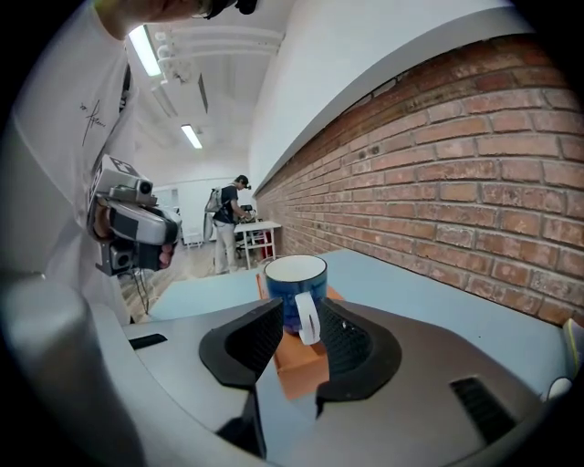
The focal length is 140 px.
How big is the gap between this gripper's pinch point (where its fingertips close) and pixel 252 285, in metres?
0.360

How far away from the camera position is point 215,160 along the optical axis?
363.4 centimetres

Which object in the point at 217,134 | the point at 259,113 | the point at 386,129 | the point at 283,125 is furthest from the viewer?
the point at 217,134

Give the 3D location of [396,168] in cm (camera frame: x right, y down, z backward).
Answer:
(33.7, -22.1, -38.9)

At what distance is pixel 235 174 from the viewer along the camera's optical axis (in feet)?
13.251

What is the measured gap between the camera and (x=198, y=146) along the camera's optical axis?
2756 mm

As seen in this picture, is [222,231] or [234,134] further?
[234,134]

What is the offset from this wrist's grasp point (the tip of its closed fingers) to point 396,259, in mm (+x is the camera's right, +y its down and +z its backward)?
(367, 45, -332)

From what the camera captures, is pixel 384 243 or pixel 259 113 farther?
pixel 259 113

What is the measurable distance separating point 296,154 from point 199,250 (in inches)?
148.96

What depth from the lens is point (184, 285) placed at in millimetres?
400

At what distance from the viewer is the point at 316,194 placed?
91.2 centimetres

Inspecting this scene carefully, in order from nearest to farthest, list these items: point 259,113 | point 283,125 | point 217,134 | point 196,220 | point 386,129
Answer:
point 386,129 < point 283,125 < point 259,113 < point 217,134 < point 196,220

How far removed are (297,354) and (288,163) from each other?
142.3cm

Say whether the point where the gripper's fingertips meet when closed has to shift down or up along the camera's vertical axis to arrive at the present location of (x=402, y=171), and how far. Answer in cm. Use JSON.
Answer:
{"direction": "up", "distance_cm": 25.8}

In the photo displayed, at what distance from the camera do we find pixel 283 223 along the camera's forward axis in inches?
68.04

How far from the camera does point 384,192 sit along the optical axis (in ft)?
1.486

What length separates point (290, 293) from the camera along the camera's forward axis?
0.453 feet

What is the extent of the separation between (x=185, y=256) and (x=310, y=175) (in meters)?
3.745

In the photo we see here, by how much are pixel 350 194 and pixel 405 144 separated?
31.9 cm

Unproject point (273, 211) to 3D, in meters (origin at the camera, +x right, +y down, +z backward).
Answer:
(-0.391, -0.340, -2.144)

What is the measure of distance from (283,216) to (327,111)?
50.23 inches

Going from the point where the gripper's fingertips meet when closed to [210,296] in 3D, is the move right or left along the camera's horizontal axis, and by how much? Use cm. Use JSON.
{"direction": "left", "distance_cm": 25.6}

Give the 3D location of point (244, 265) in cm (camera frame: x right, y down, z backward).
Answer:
(-92.3, 57.0, -223.8)

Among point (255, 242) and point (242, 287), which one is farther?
point (255, 242)

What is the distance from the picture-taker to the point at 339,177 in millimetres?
669

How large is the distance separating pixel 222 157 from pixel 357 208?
4.648 meters
